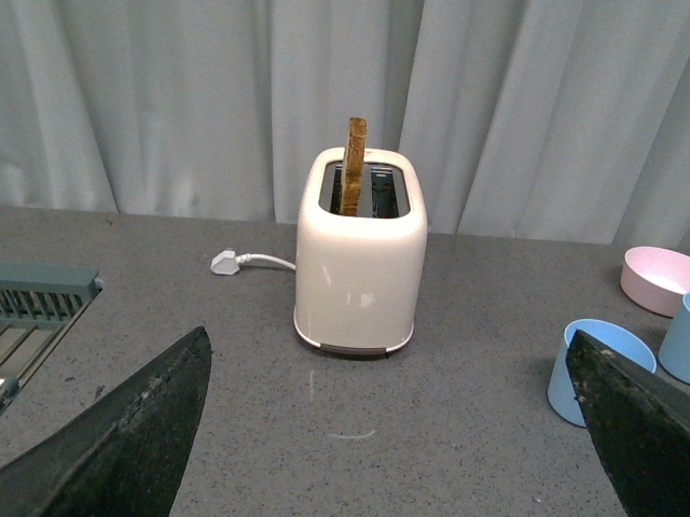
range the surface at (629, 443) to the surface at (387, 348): 389 millimetres
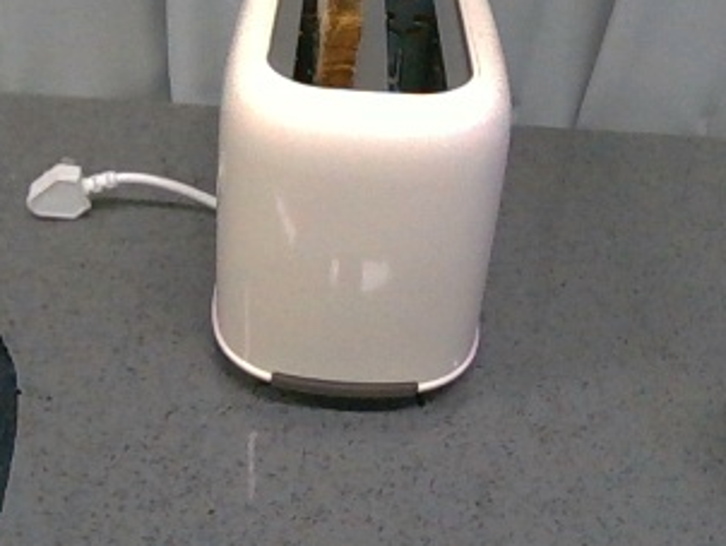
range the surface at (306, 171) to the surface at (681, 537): 230 millimetres
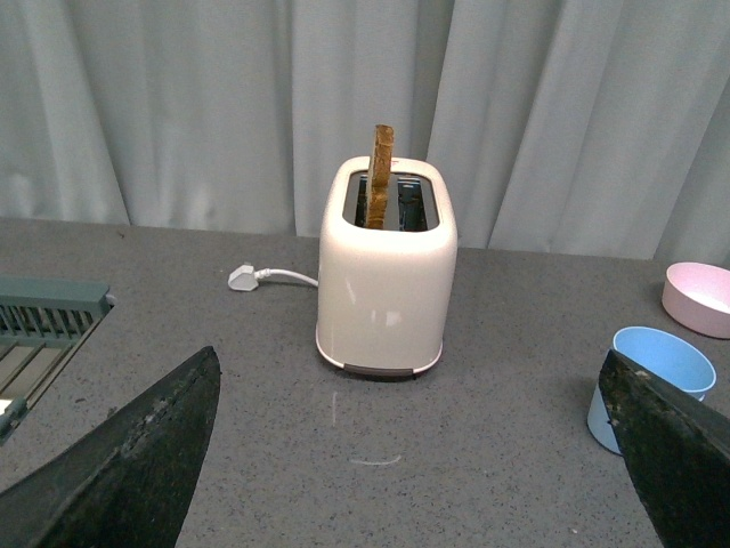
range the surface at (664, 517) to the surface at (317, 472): 338 millimetres
